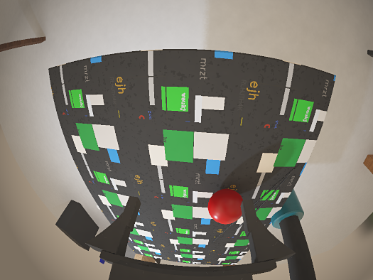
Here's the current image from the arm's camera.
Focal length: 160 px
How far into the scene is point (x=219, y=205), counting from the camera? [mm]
~242 mm
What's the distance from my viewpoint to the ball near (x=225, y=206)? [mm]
~237 mm
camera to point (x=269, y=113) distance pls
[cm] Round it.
~20 cm
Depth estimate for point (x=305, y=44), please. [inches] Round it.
~26 in
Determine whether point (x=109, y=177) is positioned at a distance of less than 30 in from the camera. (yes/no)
yes
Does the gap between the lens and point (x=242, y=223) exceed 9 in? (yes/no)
yes
